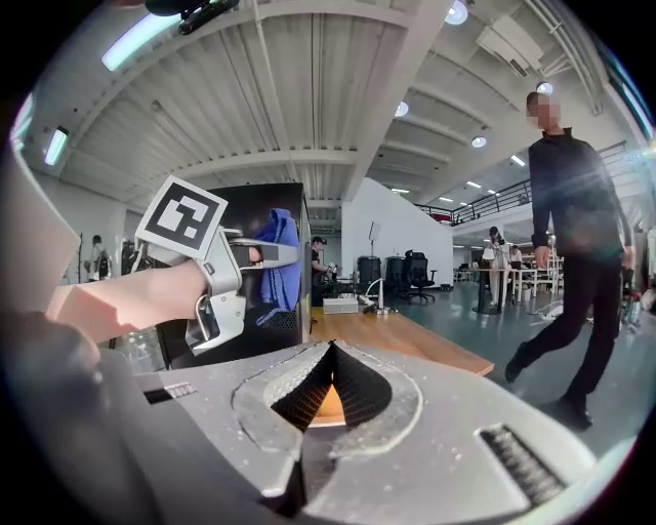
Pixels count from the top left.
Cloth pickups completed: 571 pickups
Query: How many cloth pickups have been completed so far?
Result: 571 pickups
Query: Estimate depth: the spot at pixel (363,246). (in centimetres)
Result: 413.5
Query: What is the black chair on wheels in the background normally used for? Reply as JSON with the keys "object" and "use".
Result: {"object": "office chair", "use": "sitting at a desk"}
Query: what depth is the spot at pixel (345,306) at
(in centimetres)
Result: 115.2
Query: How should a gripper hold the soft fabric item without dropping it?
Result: Pinch a thick fold firmly
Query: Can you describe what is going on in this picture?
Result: In a large open workspace, an arm with a marker-tagged gripper holds a blue cloth near a wooden surface while a person in dark clothes walks past on the right.
